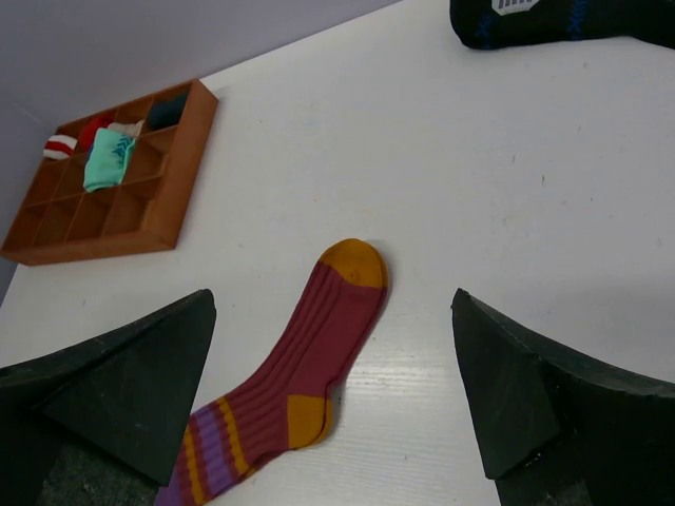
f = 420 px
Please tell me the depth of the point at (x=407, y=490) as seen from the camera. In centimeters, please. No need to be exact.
It's about 32 cm away.
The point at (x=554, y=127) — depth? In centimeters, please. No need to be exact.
I'd say 39 cm.
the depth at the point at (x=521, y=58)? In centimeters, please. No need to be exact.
I'd estimate 44 cm.
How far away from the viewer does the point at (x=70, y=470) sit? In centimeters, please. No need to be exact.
That's 7 cm.
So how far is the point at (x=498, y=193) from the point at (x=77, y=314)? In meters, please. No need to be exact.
Looks like 0.58 m.
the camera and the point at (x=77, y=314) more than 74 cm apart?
nope
